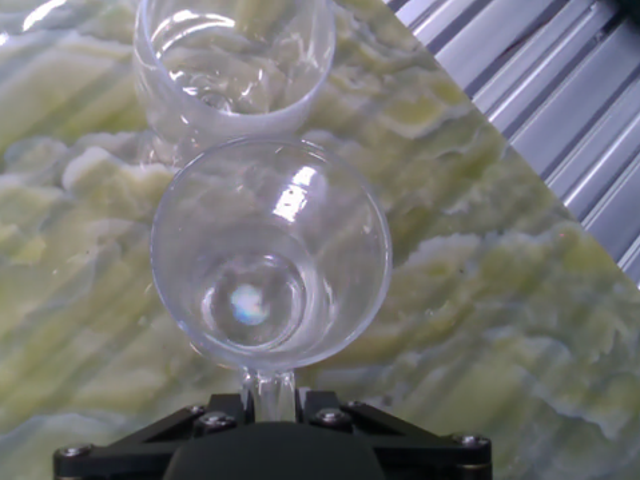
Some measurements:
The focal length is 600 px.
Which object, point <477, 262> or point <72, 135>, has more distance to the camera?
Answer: point <477, 262>
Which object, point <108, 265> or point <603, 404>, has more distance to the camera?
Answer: point <603, 404>
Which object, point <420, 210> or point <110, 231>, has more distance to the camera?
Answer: point <420, 210>
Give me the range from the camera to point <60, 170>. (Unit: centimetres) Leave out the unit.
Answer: 34.0
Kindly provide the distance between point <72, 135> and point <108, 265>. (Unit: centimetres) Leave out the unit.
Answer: 7.9
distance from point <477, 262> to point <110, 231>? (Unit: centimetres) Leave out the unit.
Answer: 23.6
